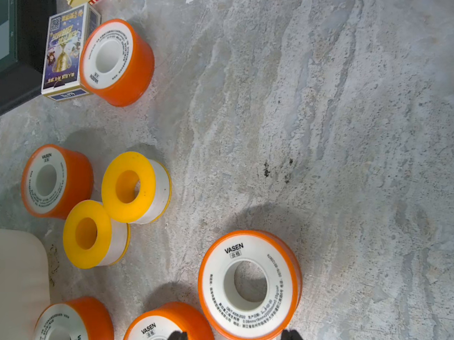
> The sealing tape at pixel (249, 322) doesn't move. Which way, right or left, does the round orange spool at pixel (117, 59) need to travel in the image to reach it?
Right.
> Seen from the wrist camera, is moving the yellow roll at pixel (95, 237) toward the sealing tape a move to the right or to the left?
Right.
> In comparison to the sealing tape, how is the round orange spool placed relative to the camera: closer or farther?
Farther.
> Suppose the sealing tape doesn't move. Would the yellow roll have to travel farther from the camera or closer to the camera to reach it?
Closer.
